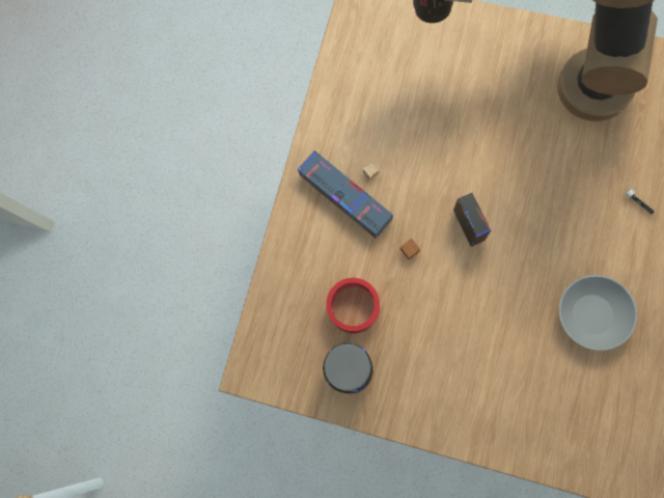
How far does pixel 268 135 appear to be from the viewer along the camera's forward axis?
231.8 centimetres

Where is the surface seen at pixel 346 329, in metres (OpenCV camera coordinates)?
(0.024, 0.139, 1.256)

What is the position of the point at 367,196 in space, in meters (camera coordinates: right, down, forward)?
(0.064, -0.095, 1.311)

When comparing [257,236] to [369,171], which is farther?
[257,236]

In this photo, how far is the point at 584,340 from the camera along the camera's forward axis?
49.32 inches

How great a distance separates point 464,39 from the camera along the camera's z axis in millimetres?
1402

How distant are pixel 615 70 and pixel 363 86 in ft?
1.490

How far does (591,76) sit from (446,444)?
66.6 cm

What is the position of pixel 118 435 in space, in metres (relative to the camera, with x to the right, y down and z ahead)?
(-0.638, 0.557, 2.156)

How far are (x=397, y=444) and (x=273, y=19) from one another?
1414 mm

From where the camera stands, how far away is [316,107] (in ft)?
4.577

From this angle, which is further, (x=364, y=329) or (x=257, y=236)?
(x=257, y=236)

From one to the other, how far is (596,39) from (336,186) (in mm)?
493

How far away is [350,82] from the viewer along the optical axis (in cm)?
140.1

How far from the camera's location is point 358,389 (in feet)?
3.893

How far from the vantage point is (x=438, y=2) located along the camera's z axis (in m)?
1.139

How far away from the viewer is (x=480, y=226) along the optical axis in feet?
4.074

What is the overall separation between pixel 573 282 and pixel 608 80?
343mm

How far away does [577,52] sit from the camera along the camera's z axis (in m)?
1.348

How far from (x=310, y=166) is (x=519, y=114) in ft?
1.322

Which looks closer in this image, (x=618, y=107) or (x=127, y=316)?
(x=618, y=107)
